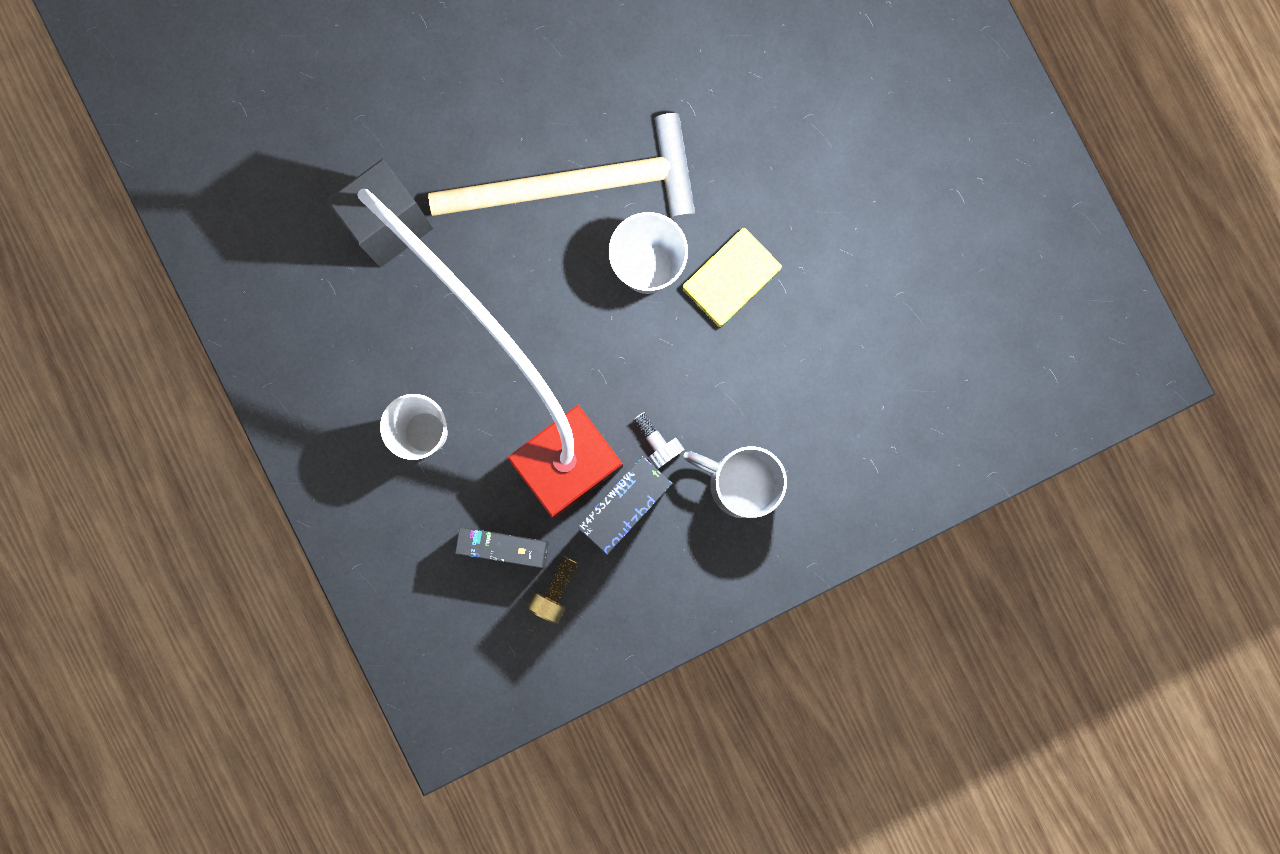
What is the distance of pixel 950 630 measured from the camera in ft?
8.428

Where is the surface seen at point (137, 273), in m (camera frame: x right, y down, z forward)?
(-0.766, -0.234, 2.592)

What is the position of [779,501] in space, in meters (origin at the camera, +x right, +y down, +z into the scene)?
(0.140, 0.075, 1.710)

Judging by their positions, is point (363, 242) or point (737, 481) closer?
point (363, 242)

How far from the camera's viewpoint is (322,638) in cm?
256.2

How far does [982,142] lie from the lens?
1.848 m

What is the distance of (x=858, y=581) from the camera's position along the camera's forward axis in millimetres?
2572

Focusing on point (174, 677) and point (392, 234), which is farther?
point (174, 677)

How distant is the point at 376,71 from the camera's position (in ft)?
6.063

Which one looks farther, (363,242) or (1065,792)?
(1065,792)

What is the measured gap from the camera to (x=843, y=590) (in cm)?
257.1

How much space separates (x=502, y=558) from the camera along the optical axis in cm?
174.8

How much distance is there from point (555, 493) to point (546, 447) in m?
0.048

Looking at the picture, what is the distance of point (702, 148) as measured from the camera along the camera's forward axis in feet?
6.055

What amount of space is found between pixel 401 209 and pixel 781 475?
1.529 ft

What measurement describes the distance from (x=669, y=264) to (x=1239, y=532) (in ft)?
3.940

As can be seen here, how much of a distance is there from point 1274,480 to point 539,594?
52.50 inches
